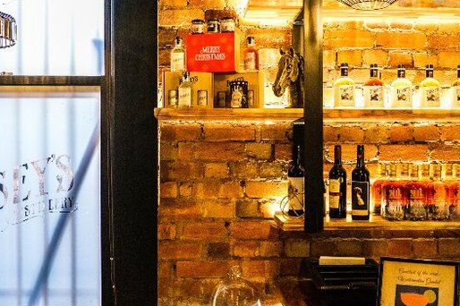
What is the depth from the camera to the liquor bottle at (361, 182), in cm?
276.4
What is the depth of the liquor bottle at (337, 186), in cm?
279.3
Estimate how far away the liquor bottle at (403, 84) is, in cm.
284.0
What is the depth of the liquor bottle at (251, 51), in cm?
285.4
